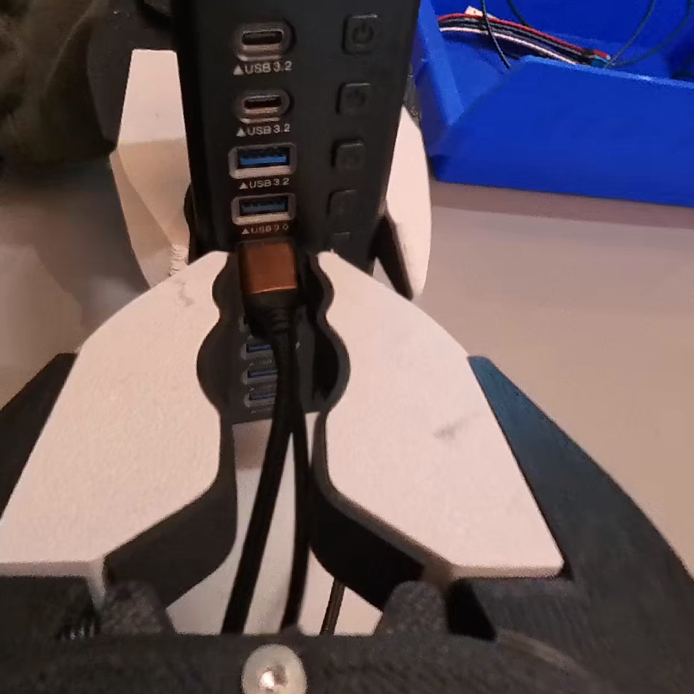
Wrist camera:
Q: Is distance camera to point (222, 363) smaller than 8 inches?
A: Yes.
Q: depth check: point (591, 177) beyond point (434, 582)?
A: Yes.
Q: Is point (561, 327) out past 9 inches from the camera?
A: Yes.
Q: How far do you reckon point (625, 602) is from point (434, 582) (inches)?
A: Straight line: 0.8 inches.
